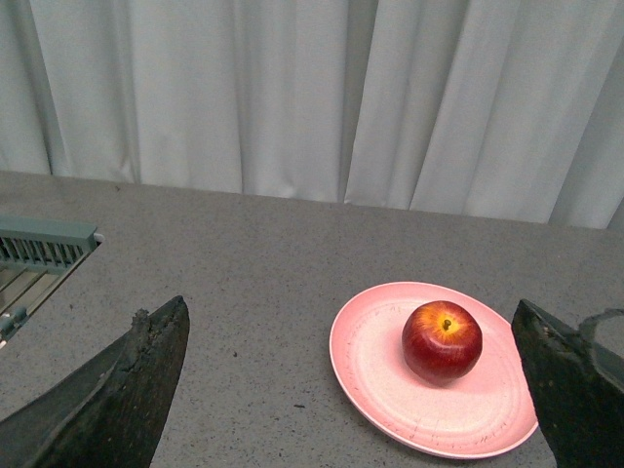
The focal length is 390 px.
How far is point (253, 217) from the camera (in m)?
0.696
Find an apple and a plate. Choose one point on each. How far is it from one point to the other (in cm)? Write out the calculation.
Apple: at (441, 339), depth ≈ 38.2 cm
Plate: at (390, 391), depth ≈ 40.2 cm
Gap across the image ≈ 7.5 cm
Depth gap = 40.2 - 38.2 = 2.0 cm
Straight-line distance = √(gap across the image² + depth gap²) = √(7.5² + 2.0²) = 7.8 cm
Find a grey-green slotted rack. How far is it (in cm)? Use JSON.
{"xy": [39, 253], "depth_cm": 63.8}
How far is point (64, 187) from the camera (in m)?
0.751
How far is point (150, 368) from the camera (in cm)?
7.9
